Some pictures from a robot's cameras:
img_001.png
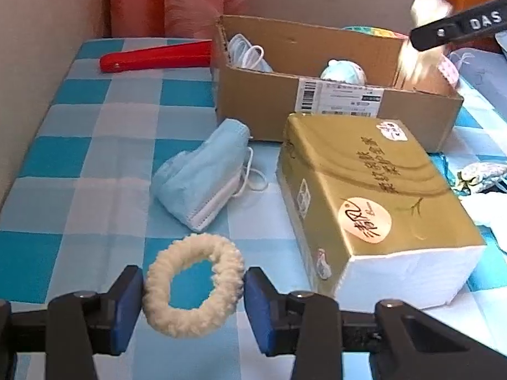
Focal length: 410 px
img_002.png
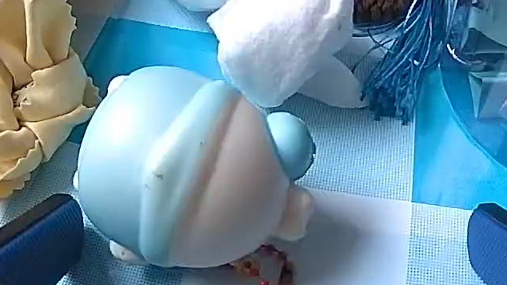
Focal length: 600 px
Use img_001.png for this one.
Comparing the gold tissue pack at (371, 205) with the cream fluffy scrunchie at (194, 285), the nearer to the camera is the gold tissue pack.
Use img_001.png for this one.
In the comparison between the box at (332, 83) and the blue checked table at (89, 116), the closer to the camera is the box.
